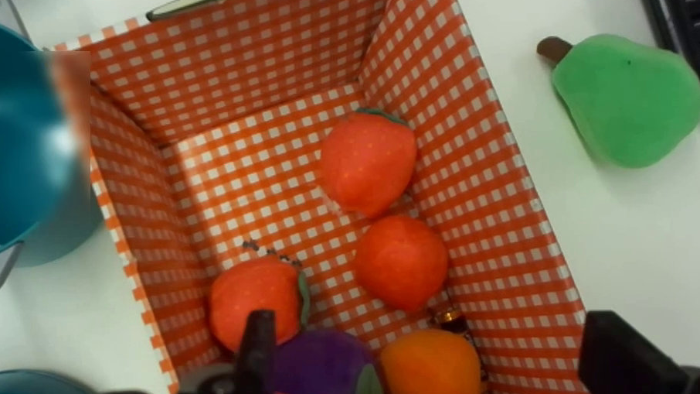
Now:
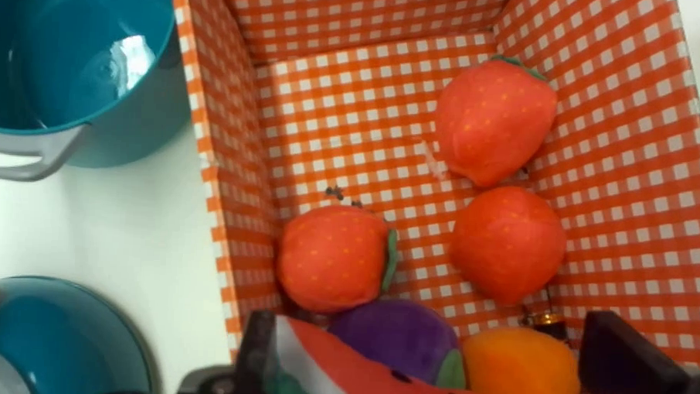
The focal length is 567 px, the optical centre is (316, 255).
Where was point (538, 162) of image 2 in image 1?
[415, 187]
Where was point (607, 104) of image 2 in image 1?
[451, 139]
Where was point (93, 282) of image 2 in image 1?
[51, 365]
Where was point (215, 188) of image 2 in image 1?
[138, 280]
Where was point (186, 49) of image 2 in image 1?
[91, 169]
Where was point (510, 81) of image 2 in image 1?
[373, 131]
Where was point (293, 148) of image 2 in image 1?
[207, 213]
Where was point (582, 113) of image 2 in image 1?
[436, 146]
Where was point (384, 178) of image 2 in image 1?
[290, 224]
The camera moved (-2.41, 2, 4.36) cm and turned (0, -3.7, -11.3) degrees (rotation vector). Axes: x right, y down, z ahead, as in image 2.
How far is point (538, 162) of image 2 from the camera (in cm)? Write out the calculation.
Same point in image 1: (415, 187)
Lens distortion: small
Without the rotation = (415, 187) rotated by (0, 3.7, 11.3) degrees = (465, 211)
Shift in x = 465 - 538 = -73 px
Pixels from centre = 465 - 316 = 149 px
Depth = (focal length * move right - pixels from centre * move ahead) / shift = (567 * (-2.41) - 149 * 4.36) / (-73) = (-1366.47 - 649.64) / (-73) = -2016.11 / (-73) = 27.6 cm
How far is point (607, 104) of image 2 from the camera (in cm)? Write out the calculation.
Same point in image 1: (451, 139)
Lens distortion: small
Without the rotation = (451, 139) rotated by (0, 3.7, 11.3) degrees = (511, 170)
Shift in x = 511 - 607 = -96 px
Pixels from centre = 511 - 316 = 195 px
Depth = (focal length * move right - pixels from centre * move ahead) / shift = (567 * (-2.41) - 195 * 4.36) / (-96) = (-1366.47 - 850.2) / (-96) = -2216.67 / (-96) = 23.1 cm
